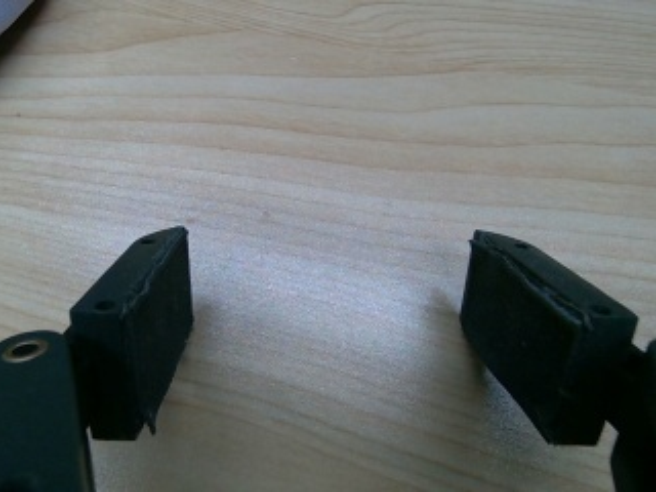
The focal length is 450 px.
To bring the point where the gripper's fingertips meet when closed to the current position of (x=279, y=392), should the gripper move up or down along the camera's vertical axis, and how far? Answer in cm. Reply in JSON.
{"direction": "down", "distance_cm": 2.6}

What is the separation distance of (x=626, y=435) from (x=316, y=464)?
0.054m

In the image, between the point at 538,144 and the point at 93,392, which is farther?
the point at 538,144

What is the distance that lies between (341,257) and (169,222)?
0.046 meters

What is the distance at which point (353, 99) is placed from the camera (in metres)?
0.141

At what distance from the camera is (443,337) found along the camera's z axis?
0.350 feet

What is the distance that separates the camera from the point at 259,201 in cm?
12.0

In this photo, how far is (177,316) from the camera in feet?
0.264

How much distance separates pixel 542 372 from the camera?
72 mm

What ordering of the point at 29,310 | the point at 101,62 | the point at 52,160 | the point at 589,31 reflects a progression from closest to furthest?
the point at 29,310 → the point at 52,160 → the point at 101,62 → the point at 589,31

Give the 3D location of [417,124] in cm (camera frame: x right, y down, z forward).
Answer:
(2.7, -3.7, 13.9)

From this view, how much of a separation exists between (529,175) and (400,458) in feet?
0.282

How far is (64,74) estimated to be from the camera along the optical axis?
0.138m

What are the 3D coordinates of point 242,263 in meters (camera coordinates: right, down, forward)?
(-0.022, 0.004, 0.111)

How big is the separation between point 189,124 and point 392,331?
8.4cm

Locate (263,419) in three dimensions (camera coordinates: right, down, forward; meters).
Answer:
(-0.014, 0.037, 0.094)

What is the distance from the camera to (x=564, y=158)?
0.136 meters

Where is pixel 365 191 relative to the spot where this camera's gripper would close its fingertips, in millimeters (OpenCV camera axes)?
(11, -21, 12)

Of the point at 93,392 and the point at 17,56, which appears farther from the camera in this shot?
the point at 17,56

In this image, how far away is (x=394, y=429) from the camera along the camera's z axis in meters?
0.096

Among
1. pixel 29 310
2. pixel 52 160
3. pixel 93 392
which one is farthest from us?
pixel 52 160

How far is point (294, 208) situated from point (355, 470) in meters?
0.065

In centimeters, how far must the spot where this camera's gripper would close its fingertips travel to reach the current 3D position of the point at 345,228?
1.3

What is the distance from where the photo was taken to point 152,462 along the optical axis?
88 mm

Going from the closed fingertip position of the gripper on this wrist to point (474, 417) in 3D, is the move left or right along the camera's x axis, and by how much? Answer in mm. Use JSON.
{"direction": "right", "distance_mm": 32}

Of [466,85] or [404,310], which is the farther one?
[466,85]
